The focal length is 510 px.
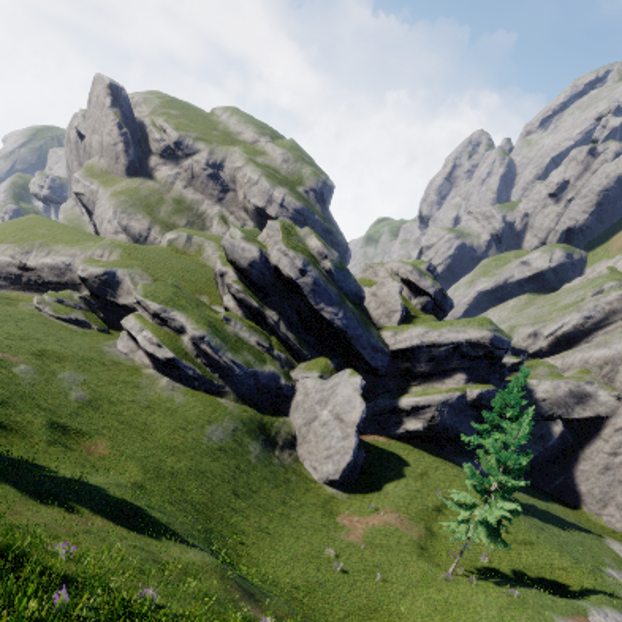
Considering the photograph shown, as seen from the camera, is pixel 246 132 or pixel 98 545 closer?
pixel 98 545

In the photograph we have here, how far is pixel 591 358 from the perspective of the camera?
53.5 meters

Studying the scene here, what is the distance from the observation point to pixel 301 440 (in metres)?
40.7

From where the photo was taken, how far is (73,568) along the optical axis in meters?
14.2

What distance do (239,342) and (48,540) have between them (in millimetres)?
27827

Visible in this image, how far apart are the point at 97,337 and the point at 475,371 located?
110ft

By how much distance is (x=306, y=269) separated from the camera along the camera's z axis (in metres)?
44.5

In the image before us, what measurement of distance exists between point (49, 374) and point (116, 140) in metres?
47.5

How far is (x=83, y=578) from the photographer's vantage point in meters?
14.5

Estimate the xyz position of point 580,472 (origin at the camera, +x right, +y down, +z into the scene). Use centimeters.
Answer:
(2742, 1654, 4964)

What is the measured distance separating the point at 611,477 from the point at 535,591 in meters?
26.6

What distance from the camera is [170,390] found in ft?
123

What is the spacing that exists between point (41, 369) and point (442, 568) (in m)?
28.4

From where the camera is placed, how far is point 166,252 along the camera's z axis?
56.4 m

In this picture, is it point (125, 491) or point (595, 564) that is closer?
point (125, 491)

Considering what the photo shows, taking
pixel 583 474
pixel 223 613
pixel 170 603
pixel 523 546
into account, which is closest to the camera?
pixel 170 603

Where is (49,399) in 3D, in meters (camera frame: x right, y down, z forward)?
(-15.50, 5.35, 29.62)

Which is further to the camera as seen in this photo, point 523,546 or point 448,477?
point 448,477

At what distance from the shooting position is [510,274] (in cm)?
8118

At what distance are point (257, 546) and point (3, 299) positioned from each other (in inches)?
1242

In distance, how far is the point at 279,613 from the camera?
20.2 meters

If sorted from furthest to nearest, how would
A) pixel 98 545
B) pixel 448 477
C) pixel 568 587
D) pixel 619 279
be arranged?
pixel 619 279 → pixel 448 477 → pixel 568 587 → pixel 98 545

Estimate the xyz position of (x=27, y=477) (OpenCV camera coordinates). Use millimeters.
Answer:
(-12007, 7066, 20653)
